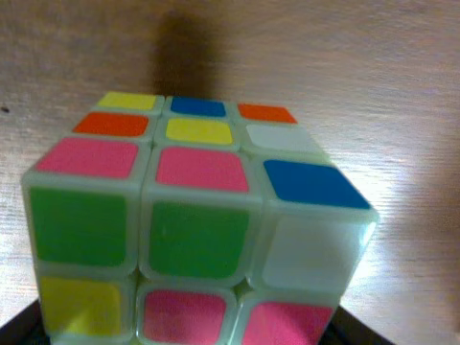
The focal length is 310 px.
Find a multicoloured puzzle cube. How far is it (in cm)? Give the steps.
Pixel: (201, 221)
Opposite edges: (27, 217), (377, 220)
Apparent size = √((377 − 27)² + (220 − 217)²) = 350 px
Actual size ≈ 5.8 cm
Depth = focal length × actual size ÷ apparent size = 310 × 5.8 ÷ 350 = 5.1 cm
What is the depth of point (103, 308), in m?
0.060
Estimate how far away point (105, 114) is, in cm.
7.8
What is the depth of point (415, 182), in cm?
13.7
